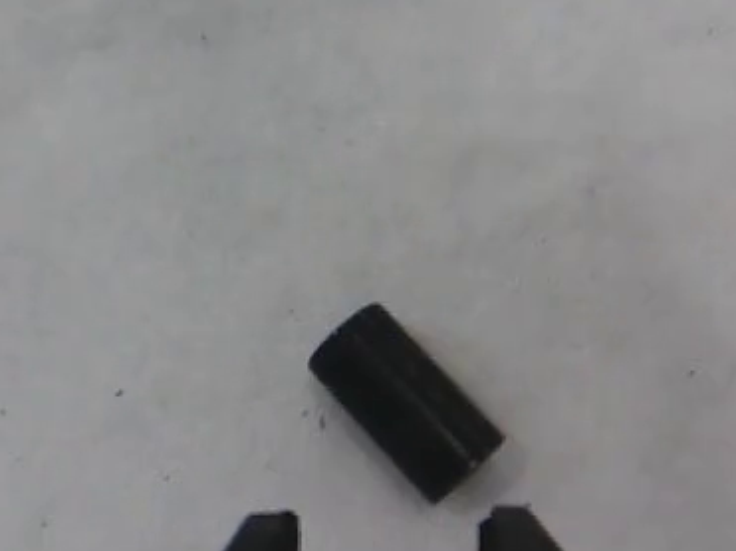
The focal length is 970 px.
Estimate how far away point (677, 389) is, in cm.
17.9
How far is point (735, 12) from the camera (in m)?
0.197
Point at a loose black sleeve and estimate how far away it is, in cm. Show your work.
Location: (407, 403)
Edges: (339, 327), (470, 473)
Size in pixels = √((470 − 339)² + (473 − 327)²) = 196 px
Real size ≈ 3.3 cm
Depth = focal length × real size ÷ size in pixels = 970 × 3.3 ÷ 196 = 16.3 cm
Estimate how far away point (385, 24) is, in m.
0.197
